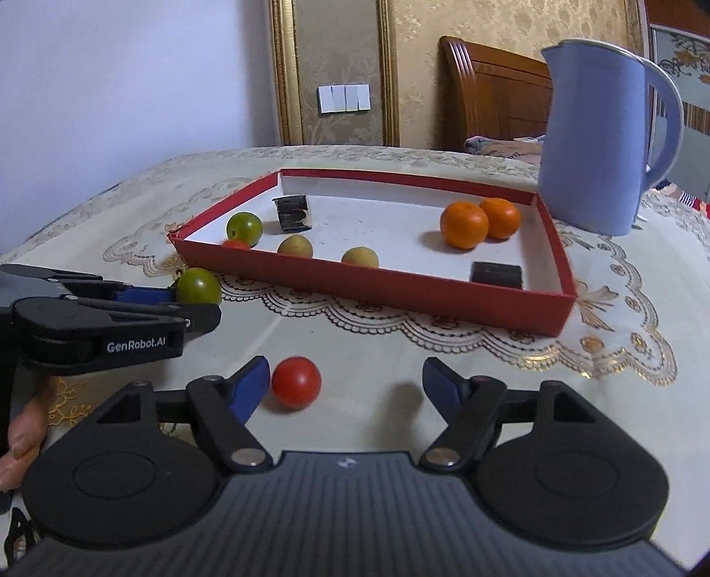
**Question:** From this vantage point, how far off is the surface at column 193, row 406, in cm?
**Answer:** 7.5cm.

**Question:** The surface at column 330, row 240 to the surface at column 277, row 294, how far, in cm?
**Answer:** 8.8cm.

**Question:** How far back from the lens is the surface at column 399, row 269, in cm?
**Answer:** 26.3cm.

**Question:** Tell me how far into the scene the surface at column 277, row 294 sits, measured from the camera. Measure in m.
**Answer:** 0.248m.

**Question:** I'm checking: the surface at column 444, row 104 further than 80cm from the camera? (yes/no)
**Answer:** Yes.

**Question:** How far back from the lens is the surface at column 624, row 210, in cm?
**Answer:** 29.0cm.

